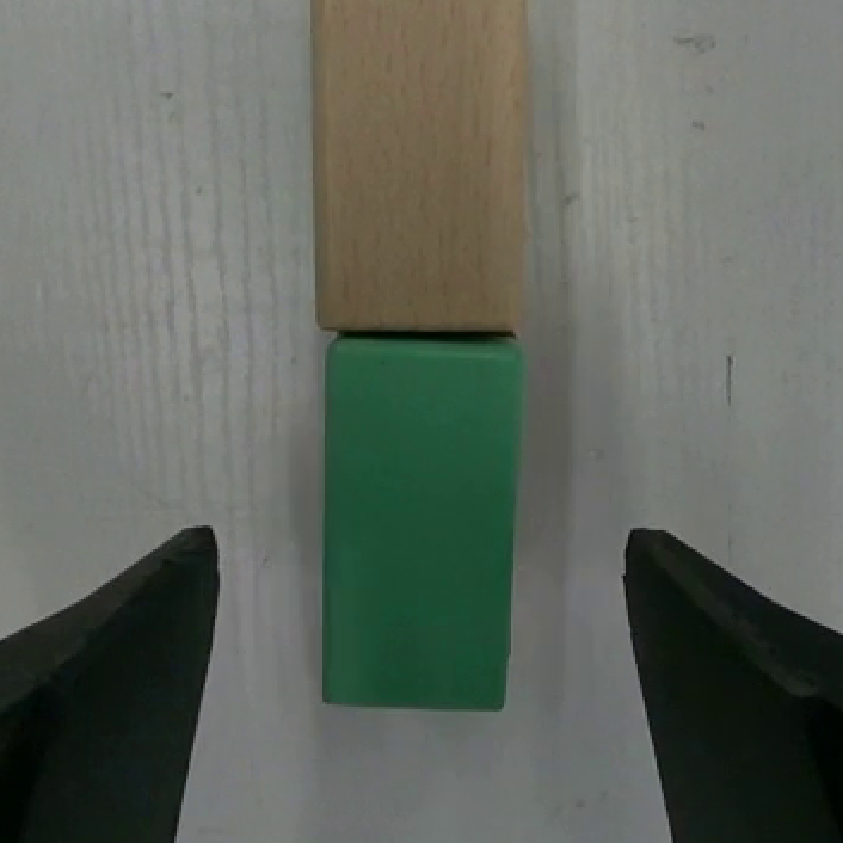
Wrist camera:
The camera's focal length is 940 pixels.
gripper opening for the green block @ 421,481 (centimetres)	3
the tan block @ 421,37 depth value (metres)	0.13
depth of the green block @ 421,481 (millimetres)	140
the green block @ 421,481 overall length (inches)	2
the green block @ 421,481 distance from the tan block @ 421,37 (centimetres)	6
